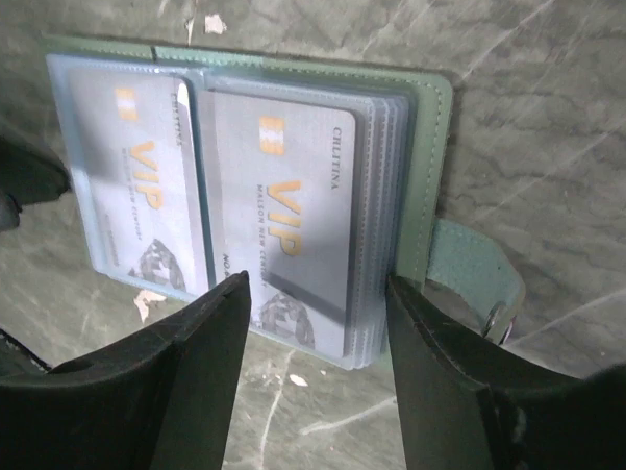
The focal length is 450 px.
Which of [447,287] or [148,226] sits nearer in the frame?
[447,287]

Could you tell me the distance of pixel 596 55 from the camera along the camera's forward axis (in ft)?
0.331

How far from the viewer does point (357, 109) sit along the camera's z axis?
118mm

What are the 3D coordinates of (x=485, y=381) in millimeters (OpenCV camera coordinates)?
(25, 21, 64)

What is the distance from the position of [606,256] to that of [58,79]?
19.3cm

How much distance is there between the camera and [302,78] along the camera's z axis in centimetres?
13.8

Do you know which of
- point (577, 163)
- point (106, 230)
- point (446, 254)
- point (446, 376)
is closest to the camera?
point (446, 376)

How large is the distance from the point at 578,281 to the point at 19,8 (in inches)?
8.87

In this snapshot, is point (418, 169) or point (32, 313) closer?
point (418, 169)

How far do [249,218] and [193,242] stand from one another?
0.033 meters

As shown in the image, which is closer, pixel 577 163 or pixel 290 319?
pixel 577 163

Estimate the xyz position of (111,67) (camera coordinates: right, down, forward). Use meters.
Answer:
(-0.069, -0.058, 0.157)

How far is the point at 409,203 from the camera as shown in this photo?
136mm

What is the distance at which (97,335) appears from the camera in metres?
0.260

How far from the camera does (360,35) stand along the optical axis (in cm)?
12.4

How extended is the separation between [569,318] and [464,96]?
7.2 cm

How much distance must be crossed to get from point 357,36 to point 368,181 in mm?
41

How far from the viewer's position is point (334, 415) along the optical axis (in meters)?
0.195

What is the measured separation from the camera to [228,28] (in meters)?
0.143

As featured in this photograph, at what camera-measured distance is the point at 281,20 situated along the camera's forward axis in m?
0.133

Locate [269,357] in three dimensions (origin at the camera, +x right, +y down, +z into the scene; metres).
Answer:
(-0.019, 0.054, 0.199)

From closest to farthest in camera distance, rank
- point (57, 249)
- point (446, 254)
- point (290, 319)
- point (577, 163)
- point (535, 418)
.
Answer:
point (535, 418) → point (577, 163) → point (446, 254) → point (290, 319) → point (57, 249)
